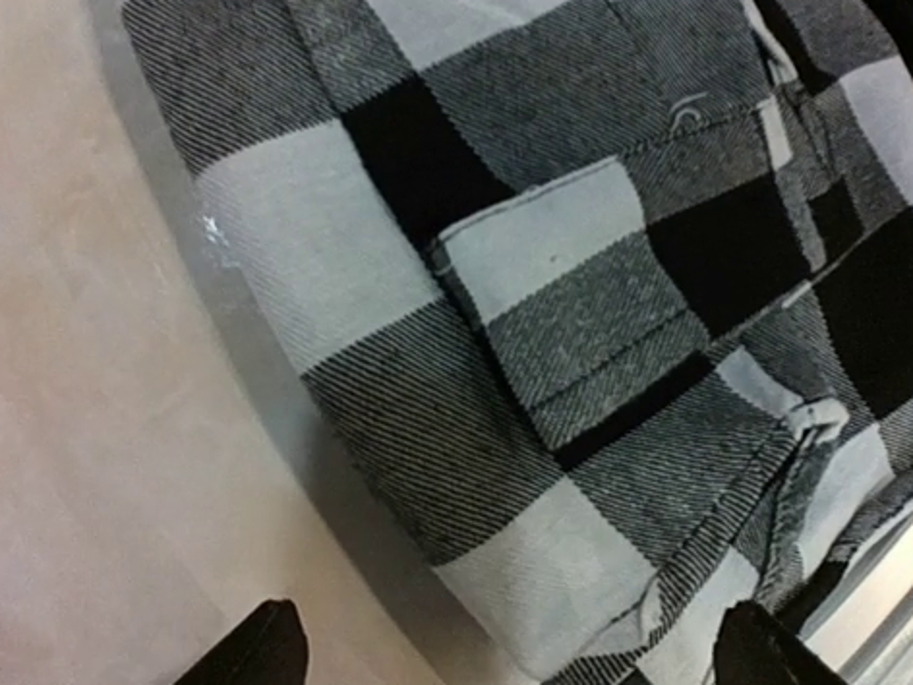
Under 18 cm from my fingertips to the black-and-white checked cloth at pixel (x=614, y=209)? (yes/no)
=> yes
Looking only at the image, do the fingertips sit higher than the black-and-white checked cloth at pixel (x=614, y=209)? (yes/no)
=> no
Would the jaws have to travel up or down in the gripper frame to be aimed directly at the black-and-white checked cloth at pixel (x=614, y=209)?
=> up
